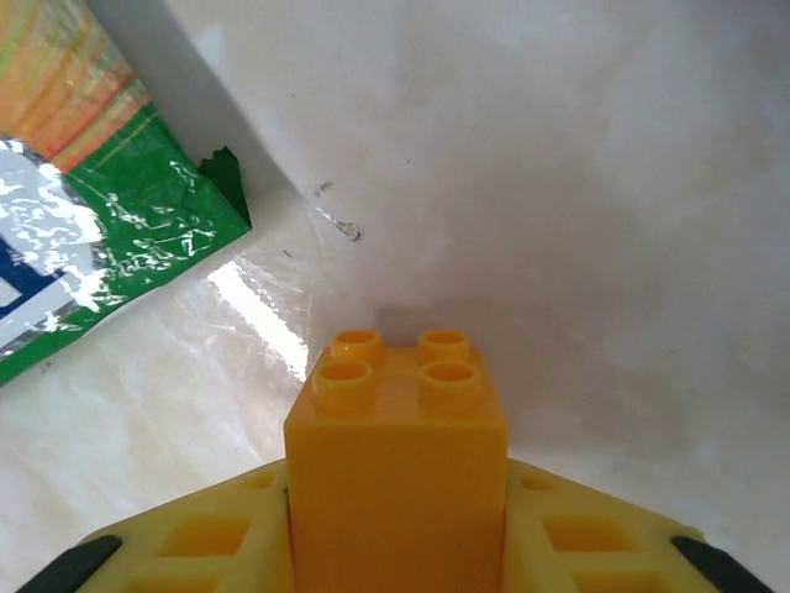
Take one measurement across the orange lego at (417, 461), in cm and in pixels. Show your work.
Real span ≈ 3.1 cm
Edge pixels: (288, 461), (505, 461)
Apparent span = 505 - 288 = 217 px
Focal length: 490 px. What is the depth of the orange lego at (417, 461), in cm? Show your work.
Depth = focal length * real span / apparent span = 490 * 3.1 / 217 = 7.0 cm
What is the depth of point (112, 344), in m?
0.111
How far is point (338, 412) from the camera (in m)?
0.072
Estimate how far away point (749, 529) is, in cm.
10.1
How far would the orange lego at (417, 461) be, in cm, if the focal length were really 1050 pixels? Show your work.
Depth = focal length * real span / apparent span = 1050 * 3.1 / 217 = 15.0 cm
